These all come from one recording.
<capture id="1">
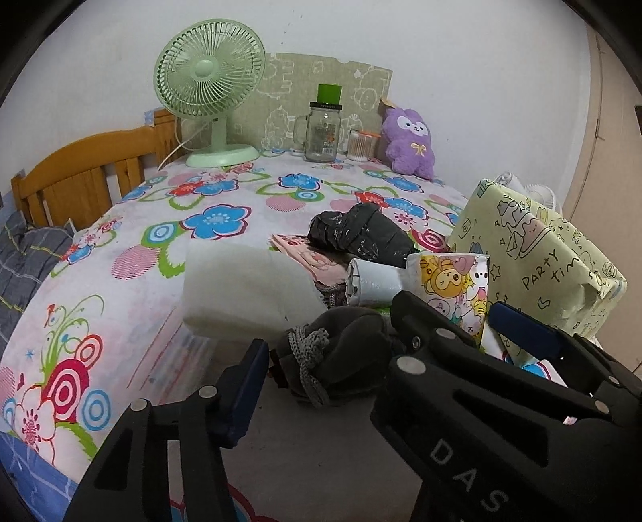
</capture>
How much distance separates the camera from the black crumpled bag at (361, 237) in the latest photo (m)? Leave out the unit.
0.175
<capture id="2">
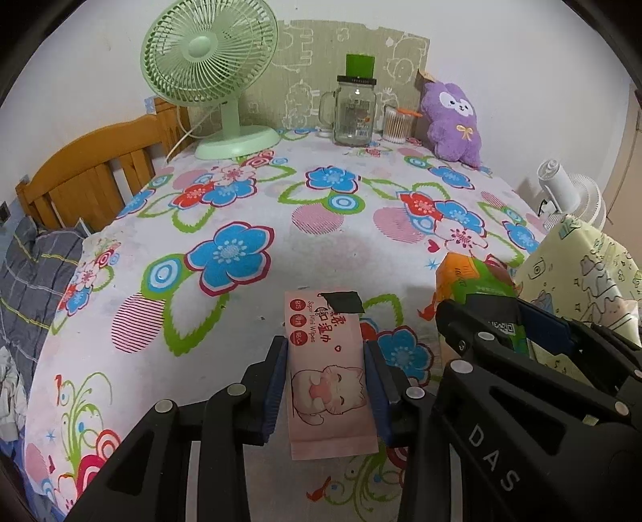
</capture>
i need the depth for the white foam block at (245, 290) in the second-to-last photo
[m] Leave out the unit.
0.127
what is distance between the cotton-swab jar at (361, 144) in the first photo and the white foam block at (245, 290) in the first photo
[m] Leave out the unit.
0.558
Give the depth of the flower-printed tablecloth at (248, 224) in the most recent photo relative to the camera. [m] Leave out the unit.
0.240
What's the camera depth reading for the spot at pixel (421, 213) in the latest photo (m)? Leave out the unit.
0.268
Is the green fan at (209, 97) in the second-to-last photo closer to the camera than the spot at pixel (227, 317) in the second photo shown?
no
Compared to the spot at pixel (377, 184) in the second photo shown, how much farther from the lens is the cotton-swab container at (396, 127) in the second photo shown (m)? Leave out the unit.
0.127
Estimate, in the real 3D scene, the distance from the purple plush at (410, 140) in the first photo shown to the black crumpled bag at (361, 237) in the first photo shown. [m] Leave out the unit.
0.488
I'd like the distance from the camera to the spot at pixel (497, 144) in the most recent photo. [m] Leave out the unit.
0.507
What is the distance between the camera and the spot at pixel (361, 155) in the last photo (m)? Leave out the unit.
0.383
